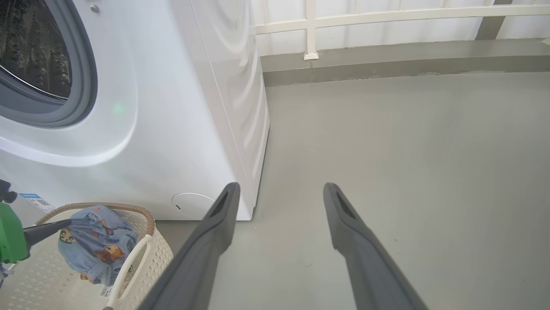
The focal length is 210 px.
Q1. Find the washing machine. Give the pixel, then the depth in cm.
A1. [172, 107], 26.6 centimetres

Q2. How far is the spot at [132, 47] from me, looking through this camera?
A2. Seen from the camera, the spot at [132, 47] lies at a depth of 22.1 centimetres.

